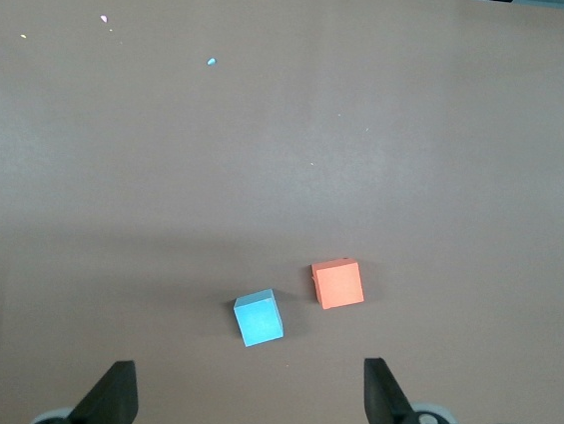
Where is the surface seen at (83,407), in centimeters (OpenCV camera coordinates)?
(-6.0, 5.9, 11.2)

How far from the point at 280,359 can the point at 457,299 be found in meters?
0.306

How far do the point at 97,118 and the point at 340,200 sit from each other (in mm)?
401

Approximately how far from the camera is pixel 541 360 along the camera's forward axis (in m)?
0.635

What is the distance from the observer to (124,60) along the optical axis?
596mm

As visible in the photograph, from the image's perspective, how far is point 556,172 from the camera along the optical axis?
24.59 inches

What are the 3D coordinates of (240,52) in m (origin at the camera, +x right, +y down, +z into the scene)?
(-0.065, -0.246, 0.602)

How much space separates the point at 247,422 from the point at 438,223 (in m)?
0.451

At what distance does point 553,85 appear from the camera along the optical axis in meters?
0.620

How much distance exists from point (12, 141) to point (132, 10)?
0.275m

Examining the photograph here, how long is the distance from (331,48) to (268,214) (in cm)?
27.6

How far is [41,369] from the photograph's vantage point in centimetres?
60.8

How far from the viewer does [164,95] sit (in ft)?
1.970

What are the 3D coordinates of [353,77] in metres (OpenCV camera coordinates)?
(0.112, -0.209, 0.609)

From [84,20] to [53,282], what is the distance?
0.411m

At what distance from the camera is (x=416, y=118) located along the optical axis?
2.017 ft

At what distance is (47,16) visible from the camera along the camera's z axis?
59.0cm

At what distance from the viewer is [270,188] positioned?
61.1 cm
